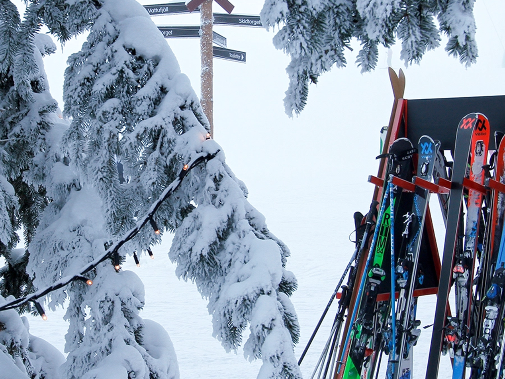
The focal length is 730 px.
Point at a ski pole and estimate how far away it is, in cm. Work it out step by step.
Position in the image: (342, 278)
Edges: (299, 364), (376, 202)
Apparent size = sqrt((376 - 299)**2 + (364 - 202)**2) = 179 px
Physical size ~ 117.7 cm
Depth = focal length * physical size / apparent size = 730 * 117.7 / 179 = 480.0 cm
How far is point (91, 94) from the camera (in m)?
3.77
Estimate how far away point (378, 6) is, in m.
3.17
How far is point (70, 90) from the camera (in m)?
3.78
